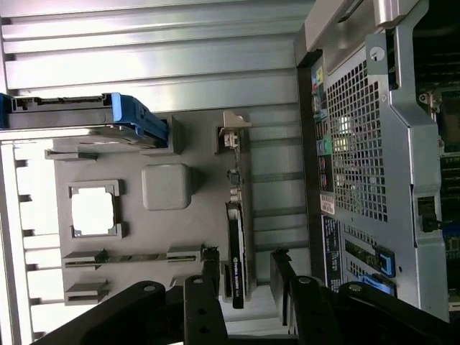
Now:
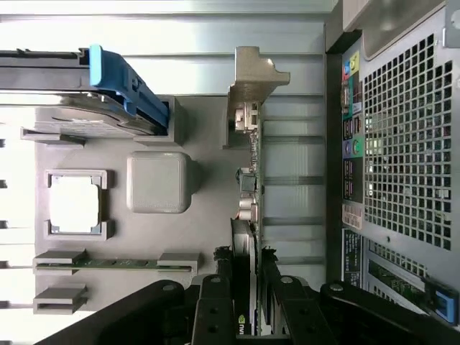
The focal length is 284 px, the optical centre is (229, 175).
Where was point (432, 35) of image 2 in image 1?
[365, 61]
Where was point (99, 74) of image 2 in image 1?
[120, 113]
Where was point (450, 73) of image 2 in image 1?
[377, 90]
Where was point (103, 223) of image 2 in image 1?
[118, 225]
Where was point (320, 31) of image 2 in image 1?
[291, 47]
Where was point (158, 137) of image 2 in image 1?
[160, 149]
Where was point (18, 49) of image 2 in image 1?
[58, 98]
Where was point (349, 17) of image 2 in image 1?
[310, 41]
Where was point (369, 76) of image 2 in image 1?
[330, 87]
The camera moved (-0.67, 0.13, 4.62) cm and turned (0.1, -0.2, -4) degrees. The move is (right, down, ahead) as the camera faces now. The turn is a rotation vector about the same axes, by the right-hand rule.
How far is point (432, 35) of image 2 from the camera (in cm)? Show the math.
In image 1: (365, 61)
Lens distortion: small
Corrected for the turn = (365, 61) rotated by (-0.1, 0.2, 4) degrees = (374, 71)
Shift in x = 374 - 432 = -58 px
Pixels from centre = 374 - 229 = 145 px
Depth = (focal length * move right - pixels from centre * move ahead) / shift = (284 * (-0.67) - 145 * 4.62) / (-58) = (-190.28 - 669.9) / (-58) = -860.18 / (-58) = 14.8 cm
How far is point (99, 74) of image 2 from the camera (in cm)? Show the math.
In image 1: (120, 113)
Lens distortion: small
Corrected for the turn = (120, 113) rotated by (-0.1, 0.2, 4) degrees = (126, 106)
Shift in y = 106 - 74 = 32 px
Pixels from centre = 106 - 175 = -69 px
Depth = (focal length * move down - pixels from centre * move ahead) / shift = (284 * 0.13 - (-69) * 4.62) / 32 = (36.92 - (-318.78)) / 32 = 355.7 / 32 = 11.1 cm
